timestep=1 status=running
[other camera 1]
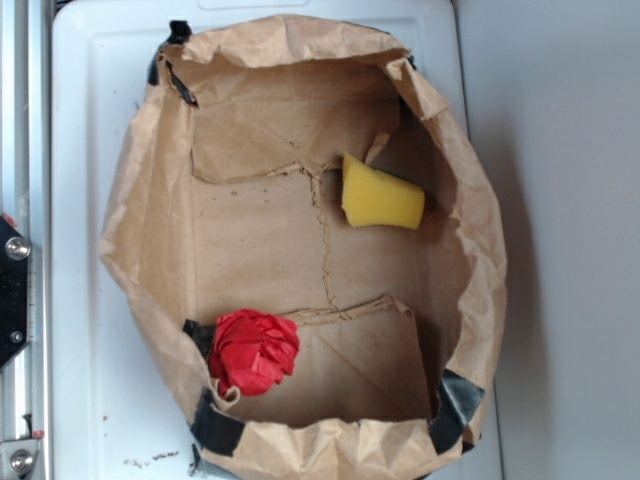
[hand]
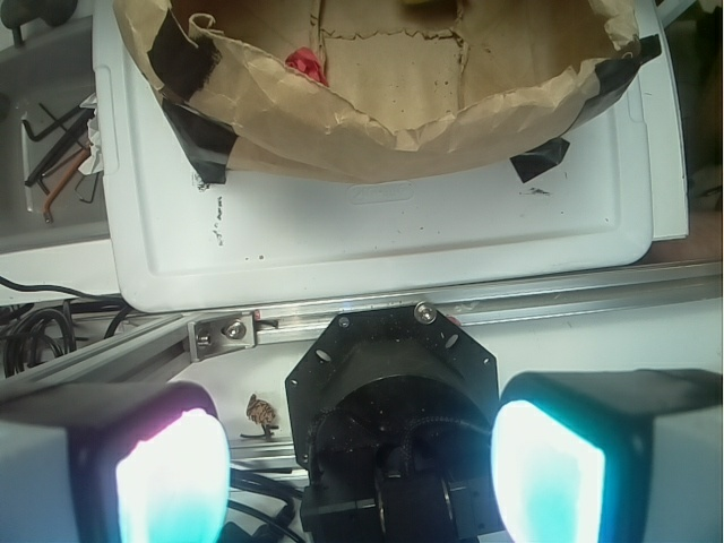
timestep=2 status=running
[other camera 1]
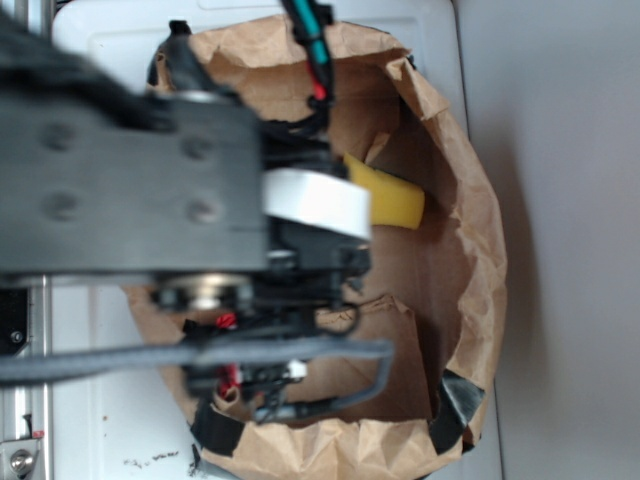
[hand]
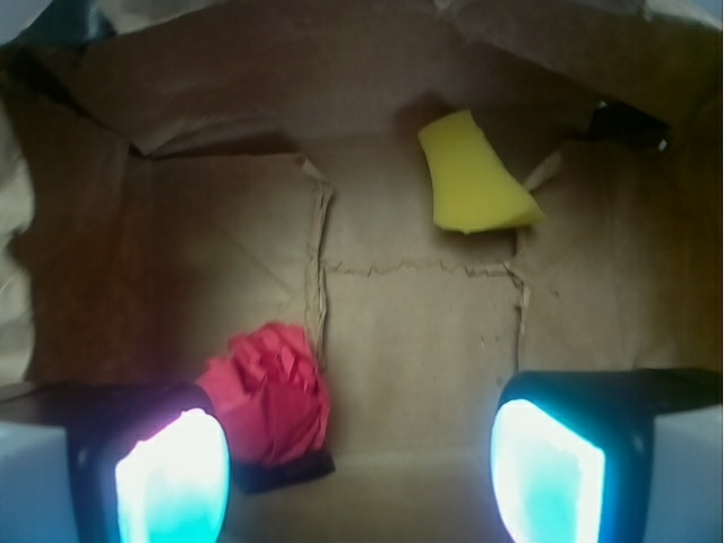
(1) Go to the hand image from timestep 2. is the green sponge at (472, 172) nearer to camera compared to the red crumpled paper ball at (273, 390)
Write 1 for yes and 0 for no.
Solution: 0
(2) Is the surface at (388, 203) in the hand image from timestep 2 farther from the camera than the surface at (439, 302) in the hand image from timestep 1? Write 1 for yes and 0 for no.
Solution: 0
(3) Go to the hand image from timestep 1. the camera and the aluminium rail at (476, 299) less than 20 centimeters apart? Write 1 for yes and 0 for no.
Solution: 0
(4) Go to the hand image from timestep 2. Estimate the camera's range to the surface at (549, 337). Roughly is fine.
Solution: about 19 centimeters
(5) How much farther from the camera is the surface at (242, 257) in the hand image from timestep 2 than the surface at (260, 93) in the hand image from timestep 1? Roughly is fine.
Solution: 4 centimeters
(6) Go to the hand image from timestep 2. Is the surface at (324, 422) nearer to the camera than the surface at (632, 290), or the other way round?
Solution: the surface at (324, 422)
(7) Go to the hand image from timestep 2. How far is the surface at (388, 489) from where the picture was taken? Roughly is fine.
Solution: about 18 centimeters
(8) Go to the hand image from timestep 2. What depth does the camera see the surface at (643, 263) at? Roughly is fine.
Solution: about 18 centimeters
